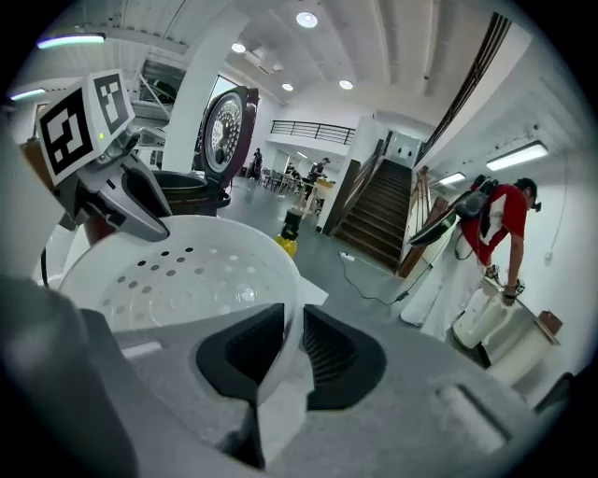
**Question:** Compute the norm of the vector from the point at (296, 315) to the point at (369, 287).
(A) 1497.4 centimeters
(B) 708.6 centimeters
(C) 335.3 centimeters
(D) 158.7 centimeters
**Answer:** D

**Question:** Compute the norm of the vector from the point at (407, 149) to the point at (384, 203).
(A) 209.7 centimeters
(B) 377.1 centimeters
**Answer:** B

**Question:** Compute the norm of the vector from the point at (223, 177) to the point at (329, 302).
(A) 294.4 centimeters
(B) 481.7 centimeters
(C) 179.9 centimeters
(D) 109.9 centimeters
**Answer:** D

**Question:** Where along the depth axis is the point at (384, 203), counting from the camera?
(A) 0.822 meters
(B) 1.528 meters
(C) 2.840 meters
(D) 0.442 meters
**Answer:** C

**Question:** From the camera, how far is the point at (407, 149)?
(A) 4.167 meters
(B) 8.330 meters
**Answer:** A

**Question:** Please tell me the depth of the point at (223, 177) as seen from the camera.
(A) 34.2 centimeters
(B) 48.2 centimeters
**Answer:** A

